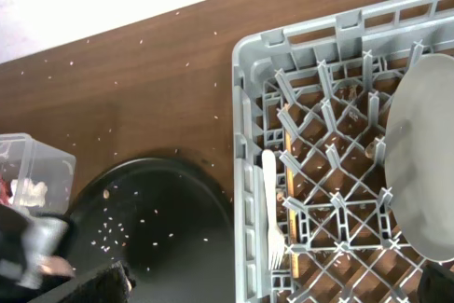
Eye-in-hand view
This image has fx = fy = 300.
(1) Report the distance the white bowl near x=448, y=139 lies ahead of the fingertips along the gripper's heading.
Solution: 16.8 cm
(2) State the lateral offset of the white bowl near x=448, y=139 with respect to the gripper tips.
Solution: right by 15.0 cm
